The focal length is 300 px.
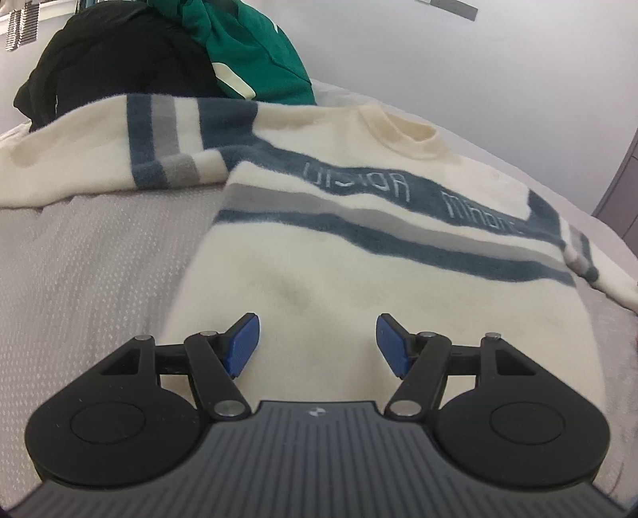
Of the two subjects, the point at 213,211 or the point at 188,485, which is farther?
the point at 213,211

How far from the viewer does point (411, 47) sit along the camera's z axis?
1.223 m

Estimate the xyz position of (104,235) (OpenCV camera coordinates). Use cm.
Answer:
(-19.0, -1.5, 21.7)

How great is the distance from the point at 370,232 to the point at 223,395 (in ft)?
0.761

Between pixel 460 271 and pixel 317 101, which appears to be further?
pixel 317 101

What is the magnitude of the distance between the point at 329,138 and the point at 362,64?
4.231 feet

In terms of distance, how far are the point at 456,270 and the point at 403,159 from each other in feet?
0.723

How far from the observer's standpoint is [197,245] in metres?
0.238

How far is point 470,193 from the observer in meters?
0.427

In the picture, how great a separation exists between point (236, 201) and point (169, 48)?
0.923 ft

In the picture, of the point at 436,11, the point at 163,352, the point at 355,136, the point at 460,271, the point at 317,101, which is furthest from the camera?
the point at 436,11

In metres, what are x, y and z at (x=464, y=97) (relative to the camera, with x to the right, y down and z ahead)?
(0.774, -0.813, 1.260)

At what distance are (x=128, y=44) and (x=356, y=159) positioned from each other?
1.223ft

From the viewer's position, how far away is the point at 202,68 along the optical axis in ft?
1.163

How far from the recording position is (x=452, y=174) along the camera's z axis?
1.510 ft

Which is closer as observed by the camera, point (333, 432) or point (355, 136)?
point (333, 432)

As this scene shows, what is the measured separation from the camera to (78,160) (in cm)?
26.6

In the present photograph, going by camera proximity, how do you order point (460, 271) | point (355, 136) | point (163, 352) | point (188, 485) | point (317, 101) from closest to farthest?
point (188, 485) → point (163, 352) → point (460, 271) → point (355, 136) → point (317, 101)

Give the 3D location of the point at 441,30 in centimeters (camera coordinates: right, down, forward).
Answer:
(64.3, -115.0, 111.3)

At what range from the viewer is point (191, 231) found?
252 millimetres

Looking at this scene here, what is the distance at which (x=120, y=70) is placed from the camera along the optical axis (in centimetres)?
27.6

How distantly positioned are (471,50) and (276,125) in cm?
139.9

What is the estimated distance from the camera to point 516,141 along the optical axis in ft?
4.116
